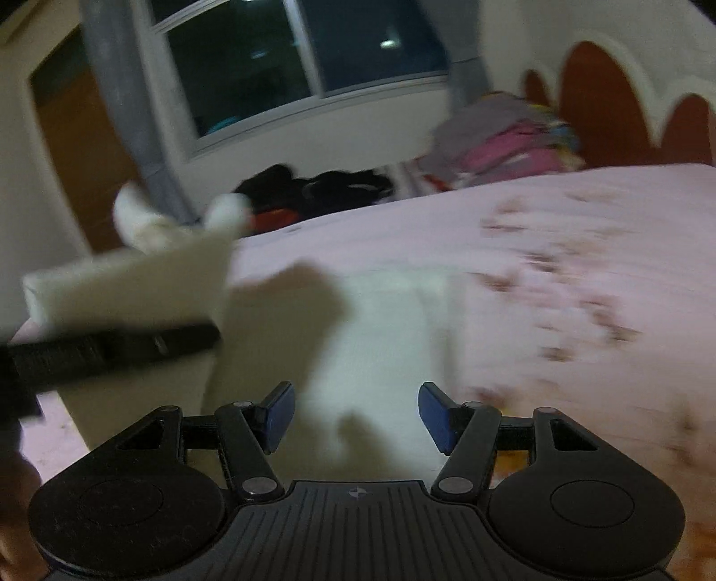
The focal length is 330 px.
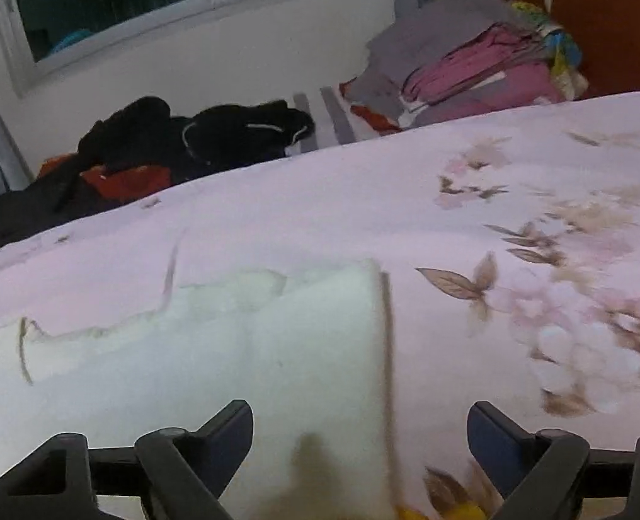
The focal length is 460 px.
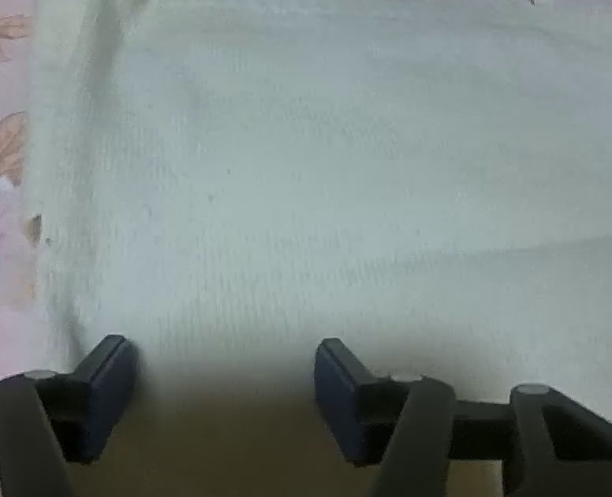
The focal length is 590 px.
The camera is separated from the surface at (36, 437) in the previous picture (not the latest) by 0.229m.
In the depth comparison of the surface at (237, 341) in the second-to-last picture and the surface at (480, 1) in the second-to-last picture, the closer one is the surface at (237, 341) in the second-to-last picture.
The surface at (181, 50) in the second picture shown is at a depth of 1.678m.
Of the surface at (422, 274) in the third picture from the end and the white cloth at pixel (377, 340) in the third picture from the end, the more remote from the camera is the surface at (422, 274) in the third picture from the end.
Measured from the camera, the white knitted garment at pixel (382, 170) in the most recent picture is 0.217m away.
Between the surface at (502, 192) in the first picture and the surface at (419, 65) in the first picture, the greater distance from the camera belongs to the surface at (419, 65) in the first picture.
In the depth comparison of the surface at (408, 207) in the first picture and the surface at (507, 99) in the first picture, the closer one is the surface at (408, 207) in the first picture.
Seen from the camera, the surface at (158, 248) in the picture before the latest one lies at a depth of 0.375m.
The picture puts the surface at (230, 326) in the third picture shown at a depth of 0.171m.
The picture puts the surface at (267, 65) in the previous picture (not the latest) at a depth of 1.747m.
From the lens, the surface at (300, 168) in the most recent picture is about 0.211m away.
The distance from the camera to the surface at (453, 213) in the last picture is 0.210m.
